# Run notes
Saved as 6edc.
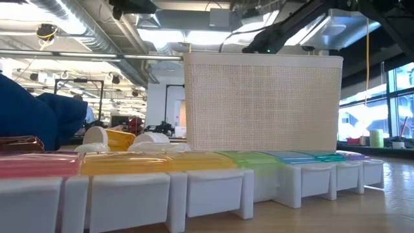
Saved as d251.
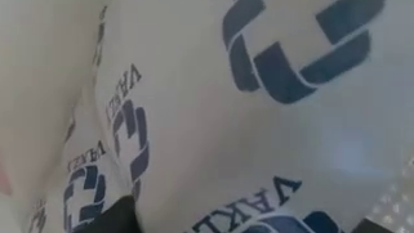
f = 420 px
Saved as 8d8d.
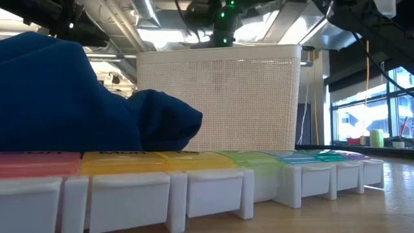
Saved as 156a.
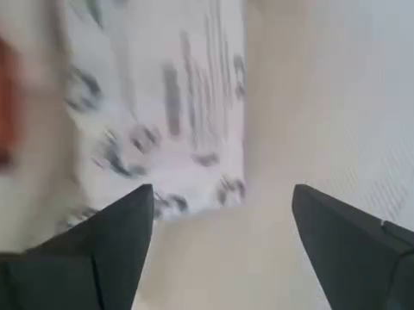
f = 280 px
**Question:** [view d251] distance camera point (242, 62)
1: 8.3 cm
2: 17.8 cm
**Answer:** 1

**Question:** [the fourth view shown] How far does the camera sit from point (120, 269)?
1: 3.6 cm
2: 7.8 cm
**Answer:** 2

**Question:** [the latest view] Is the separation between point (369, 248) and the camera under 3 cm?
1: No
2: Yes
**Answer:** 1

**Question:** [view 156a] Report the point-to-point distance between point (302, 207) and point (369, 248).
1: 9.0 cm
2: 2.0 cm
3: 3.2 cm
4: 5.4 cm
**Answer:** 3

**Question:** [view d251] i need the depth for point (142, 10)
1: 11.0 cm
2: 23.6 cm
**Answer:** 1

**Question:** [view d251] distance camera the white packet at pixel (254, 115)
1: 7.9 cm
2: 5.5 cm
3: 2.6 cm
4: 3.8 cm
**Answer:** 1

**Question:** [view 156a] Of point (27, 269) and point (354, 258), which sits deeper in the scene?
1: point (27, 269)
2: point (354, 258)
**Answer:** 2

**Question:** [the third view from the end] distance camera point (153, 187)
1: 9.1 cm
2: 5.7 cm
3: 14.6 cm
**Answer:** 1

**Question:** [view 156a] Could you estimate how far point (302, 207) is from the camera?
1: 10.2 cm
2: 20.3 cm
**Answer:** 1

